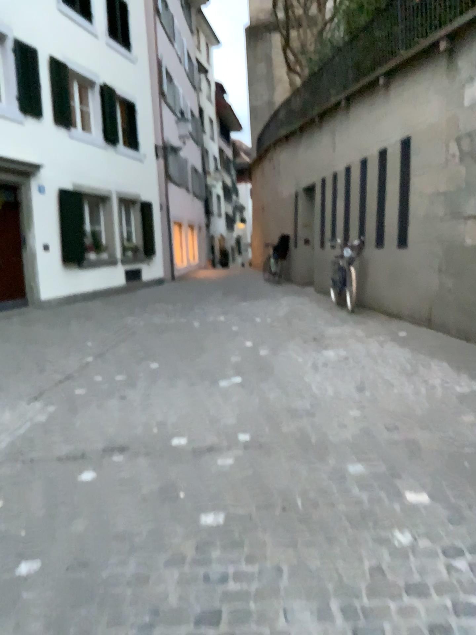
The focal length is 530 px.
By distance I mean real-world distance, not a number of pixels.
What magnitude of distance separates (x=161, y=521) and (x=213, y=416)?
1472mm

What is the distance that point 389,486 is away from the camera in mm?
2670

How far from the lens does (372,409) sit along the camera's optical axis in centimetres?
383

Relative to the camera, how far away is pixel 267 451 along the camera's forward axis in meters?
3.25

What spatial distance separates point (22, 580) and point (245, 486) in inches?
44.9

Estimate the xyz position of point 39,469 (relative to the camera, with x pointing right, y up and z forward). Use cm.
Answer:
(-122, -98, 329)

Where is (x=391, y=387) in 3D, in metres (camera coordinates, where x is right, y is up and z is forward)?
(1.25, -0.62, 4.30)

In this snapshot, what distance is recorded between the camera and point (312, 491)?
2.70 m

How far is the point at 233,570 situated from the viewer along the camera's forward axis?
2100mm

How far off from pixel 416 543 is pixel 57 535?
5.24 ft

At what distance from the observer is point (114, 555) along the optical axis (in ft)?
7.43

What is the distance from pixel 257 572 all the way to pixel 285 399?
2.23 metres

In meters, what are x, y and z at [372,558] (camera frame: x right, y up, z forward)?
(0.53, -0.97, 2.10)

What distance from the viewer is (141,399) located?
457cm

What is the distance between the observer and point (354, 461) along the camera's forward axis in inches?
118

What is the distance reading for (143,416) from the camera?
4.11 m

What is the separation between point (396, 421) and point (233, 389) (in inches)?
61.3
